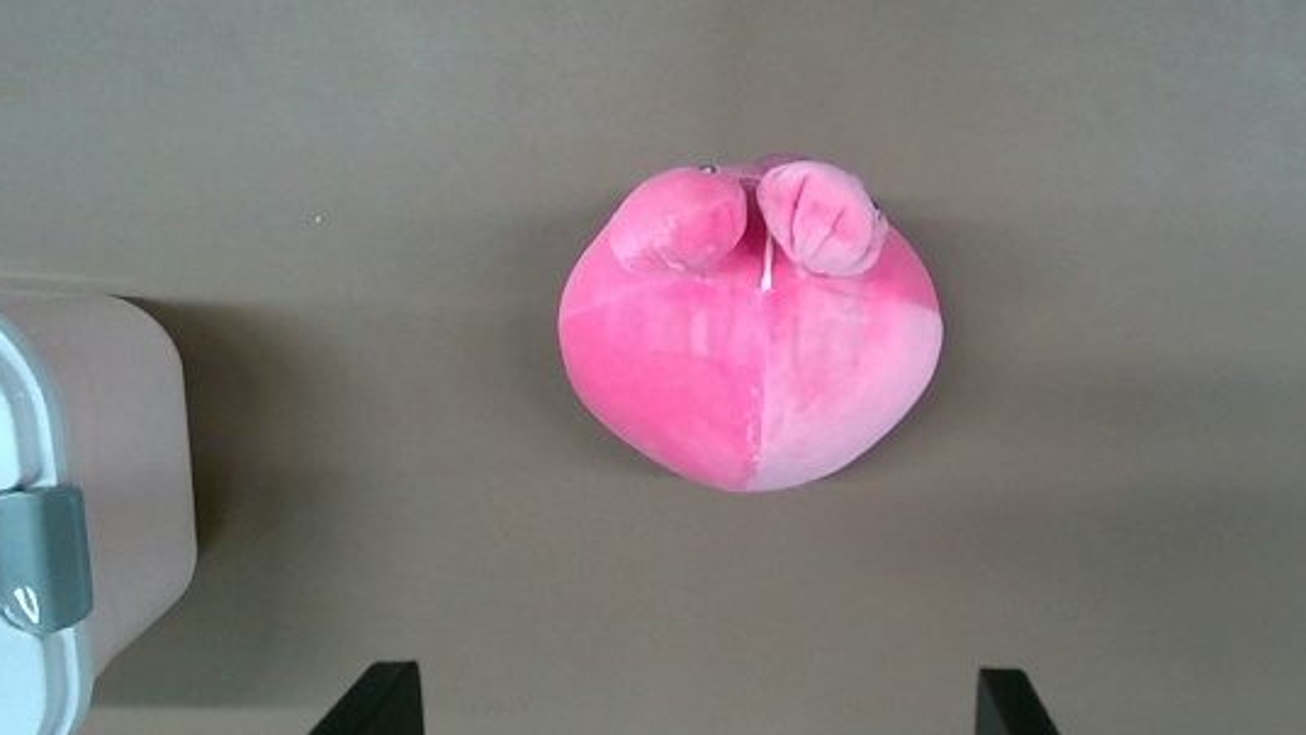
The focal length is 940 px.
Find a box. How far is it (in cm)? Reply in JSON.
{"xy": [76, 541], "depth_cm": 42.0}
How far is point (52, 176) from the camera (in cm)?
53.3
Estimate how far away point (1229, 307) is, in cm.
54.6
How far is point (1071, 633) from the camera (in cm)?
58.3
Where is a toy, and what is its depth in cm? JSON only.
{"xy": [750, 339], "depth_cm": 40.6}
